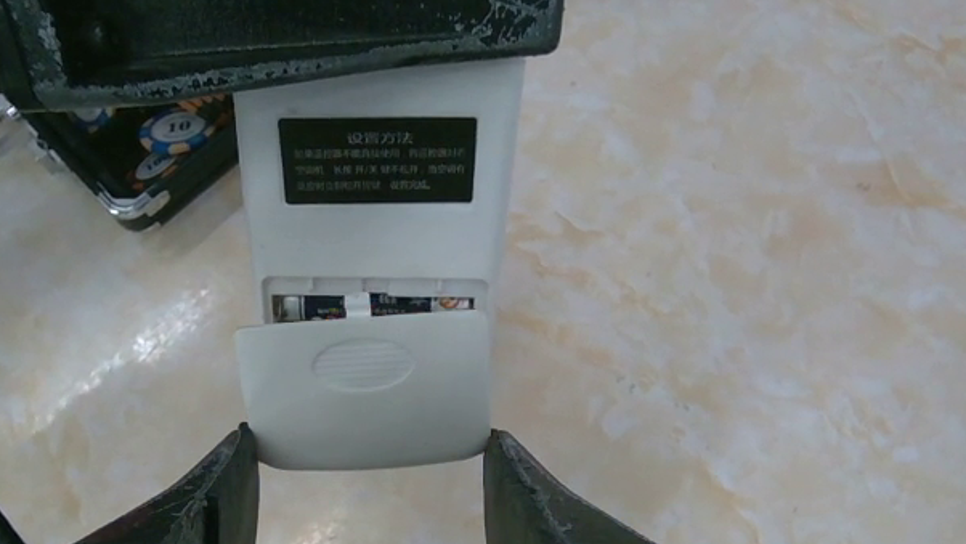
**Question:** Please check if the dark label at x=390, y=158's width goes beyond 29 mm.
a) Yes
b) No
**Answer:** b) No

**Question:** What's the biggest dimension of the dark label at x=390, y=158?
a) 52 mm
b) 36 mm
c) 76 mm
**Answer:** b) 36 mm

**Question:** Give me the depth of the dark label at x=390, y=158.
a) 206 mm
b) 132 mm
c) 323 mm
d) 84 mm
**Answer:** b) 132 mm

